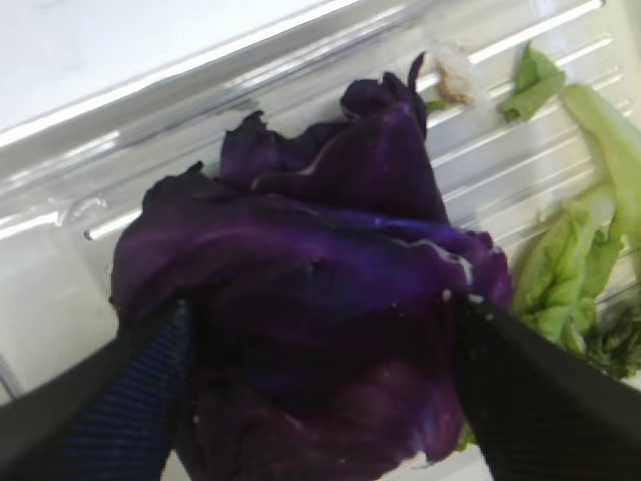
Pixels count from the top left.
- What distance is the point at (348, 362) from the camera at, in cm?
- 11.5cm
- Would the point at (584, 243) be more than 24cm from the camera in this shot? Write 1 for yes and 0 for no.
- 0
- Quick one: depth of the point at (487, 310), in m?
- 0.106m
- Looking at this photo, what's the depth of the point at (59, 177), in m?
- 0.129m
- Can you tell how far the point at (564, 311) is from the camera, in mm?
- 143mm
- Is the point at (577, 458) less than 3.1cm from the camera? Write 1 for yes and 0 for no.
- 0
